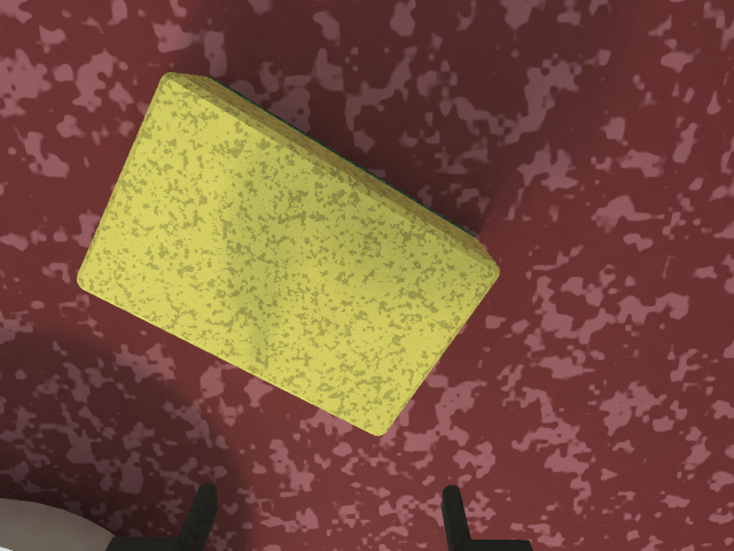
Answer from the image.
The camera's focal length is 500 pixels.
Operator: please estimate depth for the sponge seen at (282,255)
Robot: 0.147 m
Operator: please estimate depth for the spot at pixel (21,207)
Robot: 0.181 m
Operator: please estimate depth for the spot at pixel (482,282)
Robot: 0.150 m
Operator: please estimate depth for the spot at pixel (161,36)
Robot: 0.162 m
